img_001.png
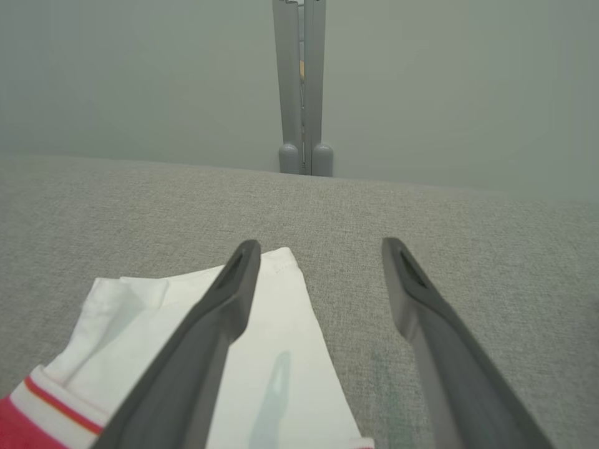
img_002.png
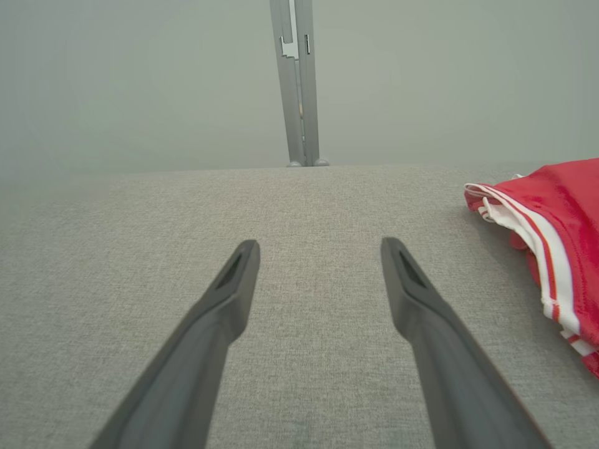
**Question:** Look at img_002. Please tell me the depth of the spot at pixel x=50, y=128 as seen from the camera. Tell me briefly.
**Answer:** Maybe 0.762 m.

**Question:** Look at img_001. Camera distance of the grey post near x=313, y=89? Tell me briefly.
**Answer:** About 0.529 m from the camera.

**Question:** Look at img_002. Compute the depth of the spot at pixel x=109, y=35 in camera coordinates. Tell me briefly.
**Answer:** 0.633 m from the camera.

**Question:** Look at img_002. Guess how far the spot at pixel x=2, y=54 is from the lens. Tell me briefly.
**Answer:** 0.664 m from the camera.

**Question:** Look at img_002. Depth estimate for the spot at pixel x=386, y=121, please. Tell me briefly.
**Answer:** It's roughly 0.694 m from the lens.

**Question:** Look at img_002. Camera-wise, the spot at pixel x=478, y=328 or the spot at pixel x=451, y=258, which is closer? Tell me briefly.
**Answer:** The spot at pixel x=478, y=328, it seems.

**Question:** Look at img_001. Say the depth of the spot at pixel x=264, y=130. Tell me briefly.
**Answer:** About 0.593 m.

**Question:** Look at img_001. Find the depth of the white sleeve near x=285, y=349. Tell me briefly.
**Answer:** Somewhere near 0.165 m.

